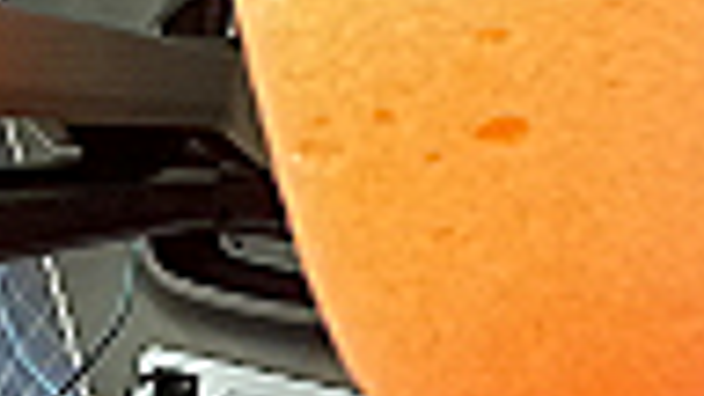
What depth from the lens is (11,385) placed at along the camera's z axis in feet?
3.431

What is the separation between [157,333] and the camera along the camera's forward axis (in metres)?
0.495

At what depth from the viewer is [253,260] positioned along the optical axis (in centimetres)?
49.9

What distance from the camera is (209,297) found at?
17.62 inches

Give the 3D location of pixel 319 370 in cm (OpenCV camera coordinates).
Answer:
(-2.1, 11.6, 44.2)

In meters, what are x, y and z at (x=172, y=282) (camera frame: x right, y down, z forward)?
(-0.123, 0.058, 0.460)

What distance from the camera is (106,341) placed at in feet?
1.629

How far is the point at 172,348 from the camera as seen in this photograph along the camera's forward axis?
0.489 metres

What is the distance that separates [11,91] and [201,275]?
30.6cm

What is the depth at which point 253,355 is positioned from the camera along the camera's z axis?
0.463 meters

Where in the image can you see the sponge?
(546,143)

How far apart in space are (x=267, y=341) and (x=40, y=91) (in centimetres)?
30.3

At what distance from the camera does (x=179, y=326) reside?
1.590ft

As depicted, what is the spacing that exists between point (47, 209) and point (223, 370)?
28.0 cm
